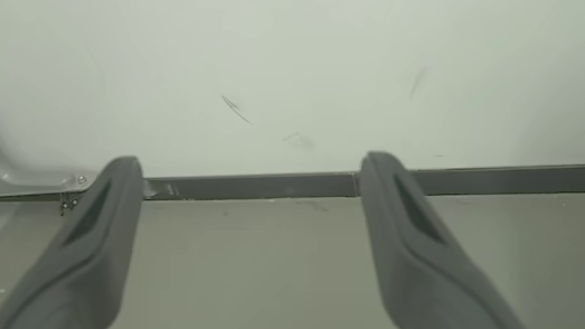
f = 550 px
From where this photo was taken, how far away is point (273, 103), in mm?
Estimated at 822 mm.
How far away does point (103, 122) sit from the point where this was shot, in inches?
35.6 in from the camera.
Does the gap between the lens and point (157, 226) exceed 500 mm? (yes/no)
Yes.
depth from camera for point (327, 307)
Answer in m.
0.728 m, roughly.
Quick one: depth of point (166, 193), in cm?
That's 96.2 cm.
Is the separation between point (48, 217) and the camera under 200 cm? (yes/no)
Yes.
